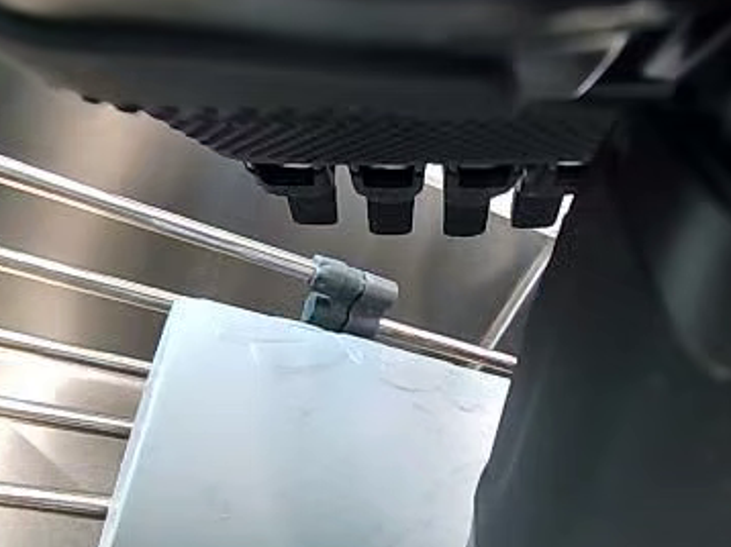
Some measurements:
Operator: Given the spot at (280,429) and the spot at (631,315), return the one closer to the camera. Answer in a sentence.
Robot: That's the spot at (631,315).
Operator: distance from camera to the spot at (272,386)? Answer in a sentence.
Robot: It's 15.9 centimetres away.
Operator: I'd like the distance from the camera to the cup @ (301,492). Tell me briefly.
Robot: About 15.0 centimetres from the camera.
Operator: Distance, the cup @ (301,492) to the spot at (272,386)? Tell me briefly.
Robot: Looks like 2.8 centimetres.
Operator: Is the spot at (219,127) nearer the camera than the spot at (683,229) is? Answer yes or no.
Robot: No
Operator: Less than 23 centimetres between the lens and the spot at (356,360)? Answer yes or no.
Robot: Yes
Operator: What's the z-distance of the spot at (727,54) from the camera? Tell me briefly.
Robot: 4.7 centimetres, roughly.
